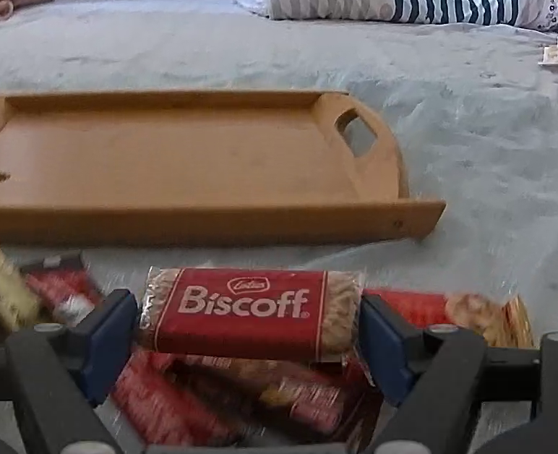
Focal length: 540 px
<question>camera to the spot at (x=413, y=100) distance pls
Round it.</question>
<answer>51 centimetres.</answer>
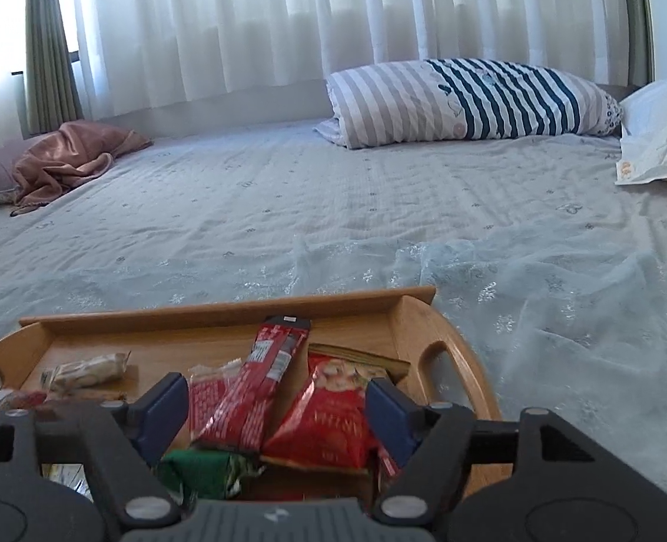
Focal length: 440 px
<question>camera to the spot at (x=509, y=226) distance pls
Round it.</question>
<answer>54 centimetres.</answer>
